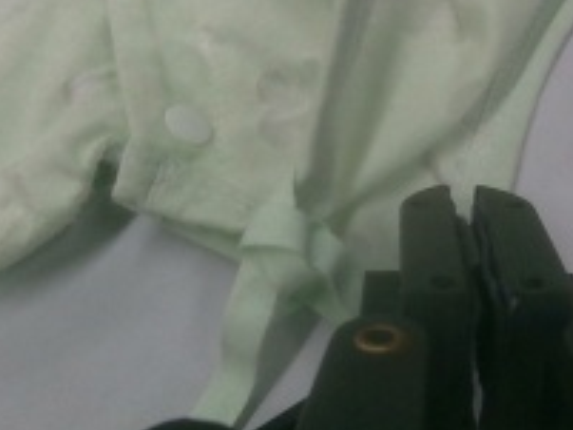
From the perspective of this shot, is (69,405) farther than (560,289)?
Yes

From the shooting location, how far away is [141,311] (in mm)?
116

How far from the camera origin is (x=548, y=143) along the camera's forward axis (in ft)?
0.363

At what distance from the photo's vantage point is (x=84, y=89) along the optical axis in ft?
0.441

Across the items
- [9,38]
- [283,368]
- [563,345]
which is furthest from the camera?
[9,38]

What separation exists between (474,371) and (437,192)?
30 millimetres

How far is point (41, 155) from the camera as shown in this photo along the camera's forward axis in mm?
129

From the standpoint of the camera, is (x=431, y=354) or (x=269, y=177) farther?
(x=269, y=177)

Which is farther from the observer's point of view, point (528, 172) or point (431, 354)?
point (528, 172)

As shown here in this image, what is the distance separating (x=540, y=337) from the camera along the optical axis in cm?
6.9

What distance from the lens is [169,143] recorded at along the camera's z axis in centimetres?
11.8

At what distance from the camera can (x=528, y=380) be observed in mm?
71

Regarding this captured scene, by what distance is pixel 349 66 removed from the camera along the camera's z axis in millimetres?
105

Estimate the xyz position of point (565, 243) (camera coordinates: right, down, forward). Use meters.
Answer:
(0.050, 0.005, 0.105)

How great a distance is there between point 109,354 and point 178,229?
2.4 centimetres

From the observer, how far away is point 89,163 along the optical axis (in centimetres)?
11.9

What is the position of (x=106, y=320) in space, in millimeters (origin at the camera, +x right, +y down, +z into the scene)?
(-31, 18, 117)

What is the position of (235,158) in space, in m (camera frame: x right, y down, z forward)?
(-0.009, -0.011, 0.120)

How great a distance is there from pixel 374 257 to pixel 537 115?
4.1 centimetres

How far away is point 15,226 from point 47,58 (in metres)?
0.040

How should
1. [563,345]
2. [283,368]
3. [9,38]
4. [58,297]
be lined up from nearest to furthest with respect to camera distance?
[563,345] < [283,368] < [58,297] < [9,38]

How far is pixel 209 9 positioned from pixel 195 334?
68mm
